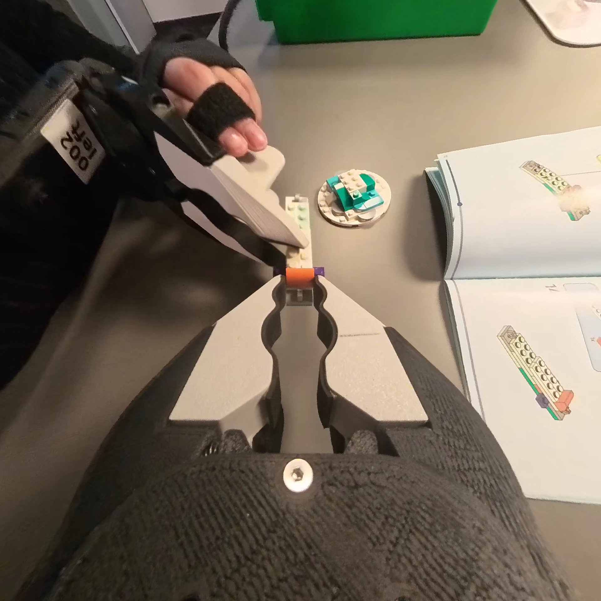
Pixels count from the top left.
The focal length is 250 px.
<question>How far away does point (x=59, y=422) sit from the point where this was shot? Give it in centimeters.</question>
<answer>Its depth is about 18.3 cm.</answer>
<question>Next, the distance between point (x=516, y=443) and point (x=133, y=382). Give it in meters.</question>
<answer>0.248 m</answer>
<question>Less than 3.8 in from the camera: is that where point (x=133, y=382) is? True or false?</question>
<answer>false</answer>
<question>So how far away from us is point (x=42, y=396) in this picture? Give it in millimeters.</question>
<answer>Roughly 193 mm.</answer>
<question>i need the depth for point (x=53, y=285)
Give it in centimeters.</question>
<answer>Roughly 21.4 cm.</answer>
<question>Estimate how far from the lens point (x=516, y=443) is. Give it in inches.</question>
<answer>About 5.5 in.</answer>
